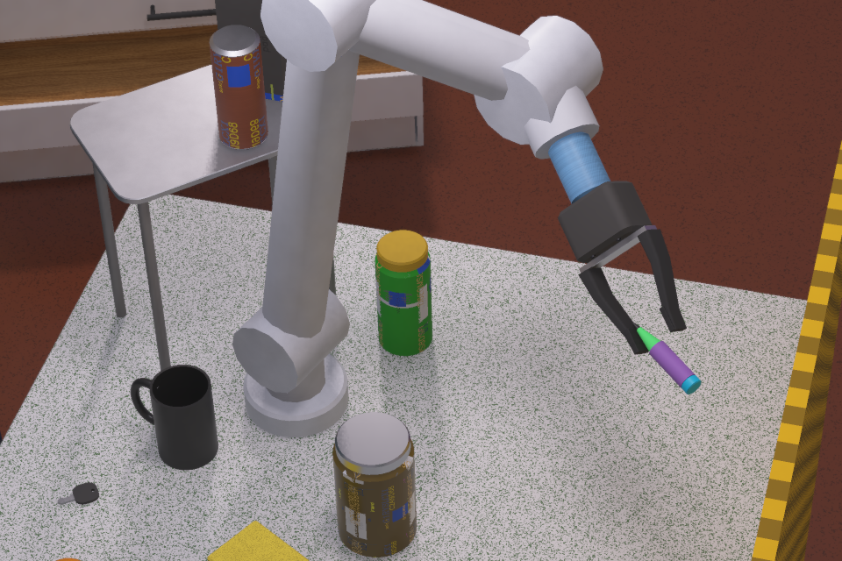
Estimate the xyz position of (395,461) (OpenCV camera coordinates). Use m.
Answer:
(-0.026, 0.186, 2.375)

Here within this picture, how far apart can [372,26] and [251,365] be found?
52.4 centimetres

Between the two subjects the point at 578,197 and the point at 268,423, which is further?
the point at 268,423

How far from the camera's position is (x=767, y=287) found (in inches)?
156.13

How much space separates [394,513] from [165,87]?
546 millimetres

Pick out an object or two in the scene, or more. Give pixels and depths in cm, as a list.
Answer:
- jar (374, 485): 238.3 cm
- mug (181, 415): 250.6 cm

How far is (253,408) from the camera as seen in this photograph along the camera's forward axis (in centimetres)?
259.3

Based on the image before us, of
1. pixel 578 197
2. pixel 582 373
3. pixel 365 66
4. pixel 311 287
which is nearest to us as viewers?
pixel 578 197

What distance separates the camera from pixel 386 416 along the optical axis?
2.418 m

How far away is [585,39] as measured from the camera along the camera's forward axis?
227.0cm

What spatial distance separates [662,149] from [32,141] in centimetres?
114.4

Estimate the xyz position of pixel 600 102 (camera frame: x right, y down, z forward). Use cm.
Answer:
(33.5, -33.2, 433.6)

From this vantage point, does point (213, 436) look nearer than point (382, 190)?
Yes

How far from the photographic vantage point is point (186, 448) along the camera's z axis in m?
2.542

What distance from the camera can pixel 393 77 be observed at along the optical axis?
390.8 centimetres

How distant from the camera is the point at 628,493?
99.50 inches

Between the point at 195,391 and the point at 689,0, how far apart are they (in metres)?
2.242

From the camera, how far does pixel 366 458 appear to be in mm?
2377
